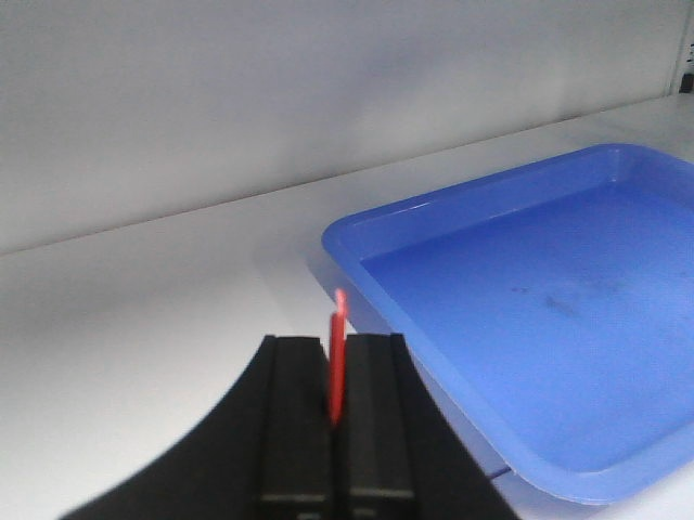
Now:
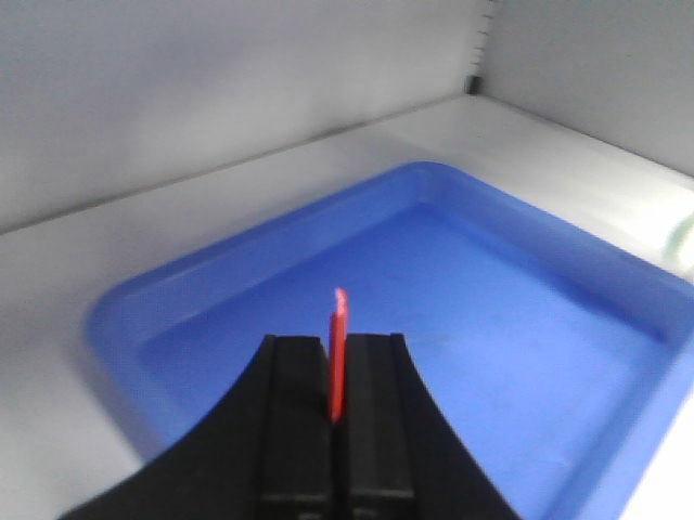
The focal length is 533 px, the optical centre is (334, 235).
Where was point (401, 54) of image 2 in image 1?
[606, 53]
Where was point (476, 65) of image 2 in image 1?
[691, 63]
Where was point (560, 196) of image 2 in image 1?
out of view
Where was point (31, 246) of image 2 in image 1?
[288, 200]
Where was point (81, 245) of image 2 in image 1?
[321, 201]
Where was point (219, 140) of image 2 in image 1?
[427, 130]
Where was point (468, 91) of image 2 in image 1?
[684, 90]
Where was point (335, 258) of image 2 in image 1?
[522, 219]
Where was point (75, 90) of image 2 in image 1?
[325, 87]
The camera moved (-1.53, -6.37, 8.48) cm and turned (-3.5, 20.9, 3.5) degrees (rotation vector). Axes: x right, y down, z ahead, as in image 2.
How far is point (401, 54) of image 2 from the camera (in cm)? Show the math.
In image 1: (606, 53)
Lens distortion: small
Corrected for the turn = (606, 53) rotated by (3.5, -20.9, -3.5) degrees = (383, 27)
Parallax in y = 27 - 54 = -27 px
Pixels from centre = 27 - 235 = -208 px
Depth = (focal length * move down - pixels from centre * move ahead) / parallax = (533 * (-6.37) - (-208) * 8.48) / (-27) = (-3395.21 - (-1763.84)) / (-27) = -1631.37 / (-27) = 60.4 cm
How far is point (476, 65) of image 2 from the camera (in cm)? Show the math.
In image 1: (691, 63)
Lens distortion: small
Corrected for the turn = (691, 63) rotated by (3.5, -20.9, -3.5) degrees = (450, 41)
Parallax in x = 450 - 476 = -26 px
Pixels from centre = 450 - 334 = 116 px
Depth = (focal length * move right - pixels from centre * move ahead) / parallax = (533 * (-1.53) - 116 * 8.48) / (-26) = (-815.49 - 983.68) / (-26) = -1799.17 / (-26) = 69.2 cm
